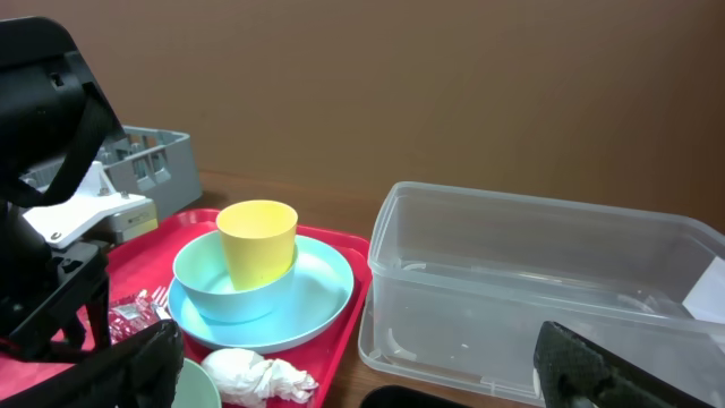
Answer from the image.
- How far in front of the tool tip does the white napkin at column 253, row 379 sit along the gripper's axis, ignoring sideways offset?
[A] 6.5 cm
[B] 11.5 cm
- B
- How far in front of the tool tip does the light blue plate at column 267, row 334 sit along the gripper's axis, ignoring sideways offset?
[A] 18.2 cm
[B] 8.5 cm
[C] 12.4 cm
- A
- sideways and vertical correction to aim the gripper at the white napkin?
[A] right by 7.7 cm, down by 15.5 cm
[B] left by 7.7 cm, down by 15.5 cm
[C] left by 7.7 cm, up by 15.5 cm
[D] right by 7.7 cm, up by 15.5 cm
- B
